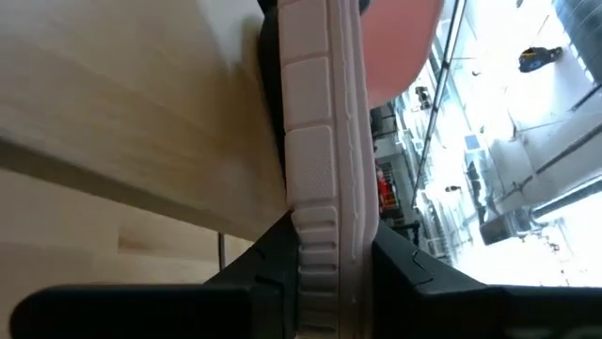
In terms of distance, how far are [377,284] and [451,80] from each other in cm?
473.1

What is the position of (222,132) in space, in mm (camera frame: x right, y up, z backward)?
(-39, 19, -147)

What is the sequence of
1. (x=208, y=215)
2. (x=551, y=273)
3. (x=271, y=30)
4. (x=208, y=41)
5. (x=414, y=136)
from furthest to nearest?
(x=414, y=136) → (x=551, y=273) → (x=271, y=30) → (x=208, y=41) → (x=208, y=215)

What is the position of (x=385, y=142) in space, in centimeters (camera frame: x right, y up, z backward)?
(119.9, 43.1, -445.5)

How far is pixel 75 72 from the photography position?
0.076 m

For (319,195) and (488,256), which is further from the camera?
(488,256)

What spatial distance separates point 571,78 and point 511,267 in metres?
2.128

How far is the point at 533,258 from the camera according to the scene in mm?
3293

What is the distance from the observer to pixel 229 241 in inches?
17.51

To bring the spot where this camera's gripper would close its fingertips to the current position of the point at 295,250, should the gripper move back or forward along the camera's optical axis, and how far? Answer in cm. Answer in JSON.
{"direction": "back", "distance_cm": 3.2}

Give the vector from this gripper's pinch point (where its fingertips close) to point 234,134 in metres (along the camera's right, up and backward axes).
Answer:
(-0.046, 0.039, -0.050)

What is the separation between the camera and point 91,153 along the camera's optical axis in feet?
0.245

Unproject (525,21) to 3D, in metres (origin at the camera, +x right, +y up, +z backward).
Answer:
(2.255, 1.530, -3.058)

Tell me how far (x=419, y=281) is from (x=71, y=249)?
24.6 centimetres

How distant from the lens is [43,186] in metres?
0.207

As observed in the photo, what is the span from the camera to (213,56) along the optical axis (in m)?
0.159

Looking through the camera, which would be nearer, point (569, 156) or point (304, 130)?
point (304, 130)

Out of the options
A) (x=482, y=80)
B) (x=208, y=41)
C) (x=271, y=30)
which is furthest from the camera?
(x=482, y=80)

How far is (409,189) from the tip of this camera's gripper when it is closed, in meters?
4.505

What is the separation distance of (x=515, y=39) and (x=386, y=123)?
1.789m

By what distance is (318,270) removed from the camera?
3.19 inches

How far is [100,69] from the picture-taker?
84mm

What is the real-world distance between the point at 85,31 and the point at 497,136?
14.765ft

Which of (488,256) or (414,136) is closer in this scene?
(488,256)

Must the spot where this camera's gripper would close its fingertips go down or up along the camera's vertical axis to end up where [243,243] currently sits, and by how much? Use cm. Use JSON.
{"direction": "down", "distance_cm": 9.4}

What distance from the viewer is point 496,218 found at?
3.757m
